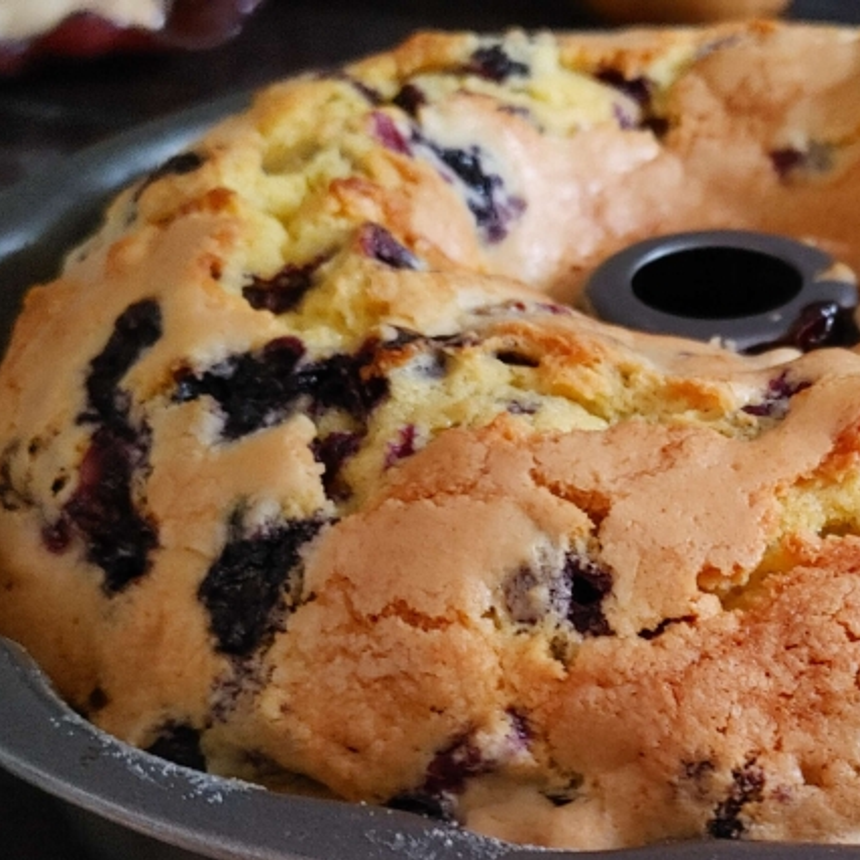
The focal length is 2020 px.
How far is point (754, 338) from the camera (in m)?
0.342
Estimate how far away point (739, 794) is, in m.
0.277
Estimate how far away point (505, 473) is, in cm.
29.8
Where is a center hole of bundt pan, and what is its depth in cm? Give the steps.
Pixel: (717, 287)
Endpoints: (588, 287), (854, 285)
Apparent size = sqrt((854 - 588)^2 + (287 - 285)^2) = 266 px
Actual size: about 4.8 cm
Depth = focal length * actual size / apparent size = 2020 * 4.8 / 266 = 36.5 cm
